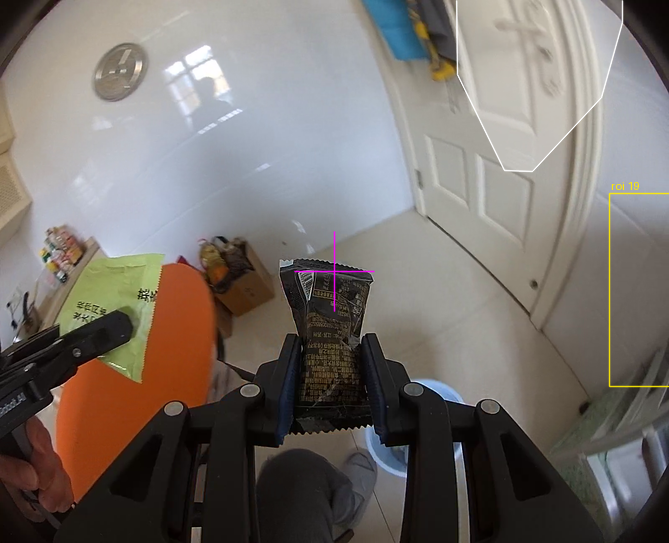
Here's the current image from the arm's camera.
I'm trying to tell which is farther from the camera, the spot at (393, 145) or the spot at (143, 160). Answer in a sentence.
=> Checking the spot at (393, 145) against the spot at (143, 160), the farther from the camera turns out to be the spot at (393, 145).
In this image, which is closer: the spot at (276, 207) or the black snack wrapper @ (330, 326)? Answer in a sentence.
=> The nearer to the camera, of the spot at (276, 207) and the black snack wrapper @ (330, 326), is the black snack wrapper @ (330, 326).
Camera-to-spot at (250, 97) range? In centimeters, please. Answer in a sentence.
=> The estimated depth of the spot at (250, 97) from the camera is 87 centimeters.
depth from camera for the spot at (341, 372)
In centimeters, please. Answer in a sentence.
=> The distance from the camera to the spot at (341, 372) comes out to 10 centimeters.
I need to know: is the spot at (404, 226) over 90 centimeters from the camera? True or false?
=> True.
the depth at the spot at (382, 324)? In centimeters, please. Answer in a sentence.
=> The depth of the spot at (382, 324) is 102 centimeters.
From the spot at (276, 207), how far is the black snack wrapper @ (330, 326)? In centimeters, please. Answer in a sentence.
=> The actual distance between the spot at (276, 207) and the black snack wrapper @ (330, 326) is close to 120 centimeters.
